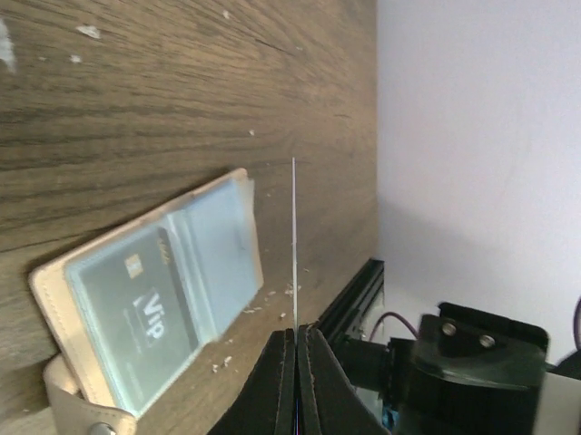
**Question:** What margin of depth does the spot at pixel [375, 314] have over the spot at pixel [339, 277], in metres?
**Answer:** 0.209

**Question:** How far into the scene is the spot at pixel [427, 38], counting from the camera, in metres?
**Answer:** 0.648

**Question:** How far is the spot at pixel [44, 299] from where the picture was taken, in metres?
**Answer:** 0.146

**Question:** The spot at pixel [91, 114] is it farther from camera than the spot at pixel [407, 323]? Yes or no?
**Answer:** No.

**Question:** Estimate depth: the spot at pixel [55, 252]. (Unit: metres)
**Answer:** 0.154

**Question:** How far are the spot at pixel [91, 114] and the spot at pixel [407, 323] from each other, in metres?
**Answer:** 0.741

